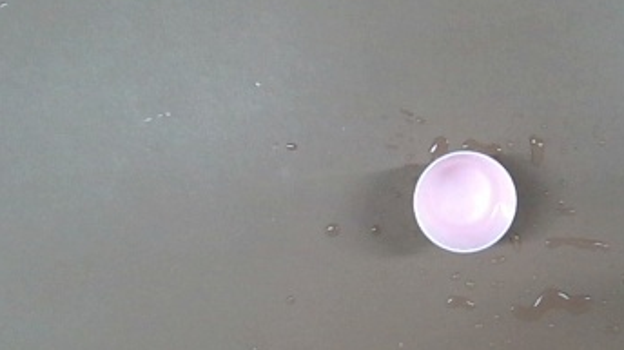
Operator: Panning which way, right or left, would bring the pink cup through the centre of the view before it exits?
[A] right
[B] left
Robot: [A] right
Operator: To push the pink cup off the nearer of the photo's left and right edges, which side of it do I poke, right or left?
[A] left
[B] right
Robot: [A] left
